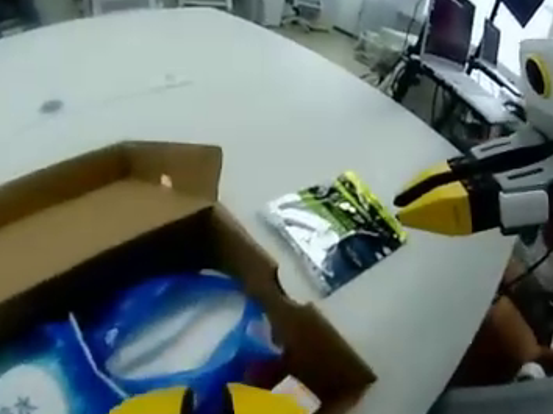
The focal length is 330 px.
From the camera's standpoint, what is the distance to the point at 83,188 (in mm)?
284

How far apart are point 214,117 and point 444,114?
1.696 metres

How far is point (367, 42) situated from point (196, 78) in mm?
2247

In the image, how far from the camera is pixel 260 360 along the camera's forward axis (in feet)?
0.635

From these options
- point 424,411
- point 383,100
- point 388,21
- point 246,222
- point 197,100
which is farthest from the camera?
point 388,21

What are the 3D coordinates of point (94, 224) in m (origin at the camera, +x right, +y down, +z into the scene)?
(-0.131, 0.011, 0.213)

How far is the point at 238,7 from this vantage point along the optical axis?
10.502 feet

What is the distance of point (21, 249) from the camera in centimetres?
18.7

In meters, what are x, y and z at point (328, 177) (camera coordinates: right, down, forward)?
(0.070, -0.040, 0.435)

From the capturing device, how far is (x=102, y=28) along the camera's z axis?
71.0 cm

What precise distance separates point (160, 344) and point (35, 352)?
0.082m

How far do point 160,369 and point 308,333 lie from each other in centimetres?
9.2

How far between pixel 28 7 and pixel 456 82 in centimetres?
287.3

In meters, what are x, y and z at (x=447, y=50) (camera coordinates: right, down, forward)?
(0.519, -0.457, 0.794)

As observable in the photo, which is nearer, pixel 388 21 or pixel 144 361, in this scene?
pixel 144 361

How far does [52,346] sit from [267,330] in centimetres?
13.9

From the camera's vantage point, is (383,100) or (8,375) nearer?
(8,375)

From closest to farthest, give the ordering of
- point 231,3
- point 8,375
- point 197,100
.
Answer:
1. point 8,375
2. point 197,100
3. point 231,3

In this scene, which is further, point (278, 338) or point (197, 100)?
point (197, 100)

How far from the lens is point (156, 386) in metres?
0.158

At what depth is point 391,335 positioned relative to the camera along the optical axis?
290 mm

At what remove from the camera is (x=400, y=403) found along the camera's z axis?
241 millimetres

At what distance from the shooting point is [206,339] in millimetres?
191
